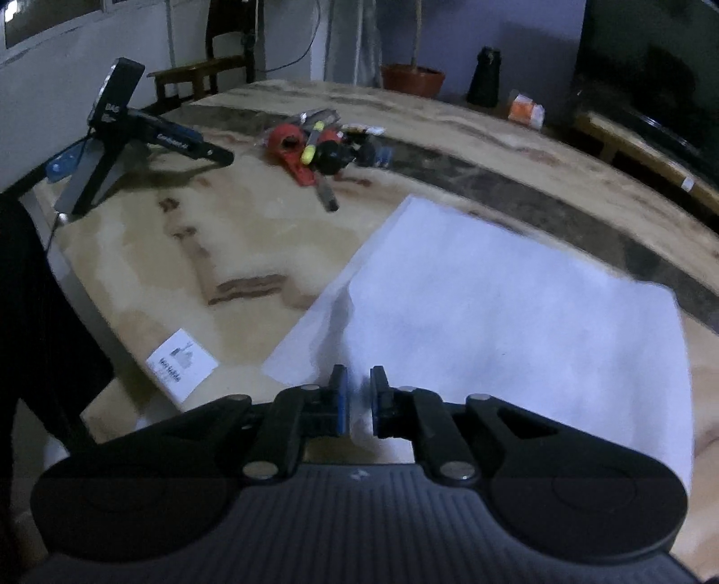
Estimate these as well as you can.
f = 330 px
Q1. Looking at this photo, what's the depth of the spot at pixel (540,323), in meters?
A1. It's about 0.208 meters away.

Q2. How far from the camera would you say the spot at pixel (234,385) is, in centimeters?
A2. Roughly 17.1 centimeters.

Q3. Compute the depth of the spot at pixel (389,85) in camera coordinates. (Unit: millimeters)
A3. Estimated at 1067 millimeters.

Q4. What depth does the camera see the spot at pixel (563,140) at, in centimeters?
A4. That's 93.3 centimeters.

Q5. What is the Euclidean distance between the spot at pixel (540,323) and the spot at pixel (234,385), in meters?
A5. I get 0.200 meters.

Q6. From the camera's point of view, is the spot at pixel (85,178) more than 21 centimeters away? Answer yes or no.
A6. Yes

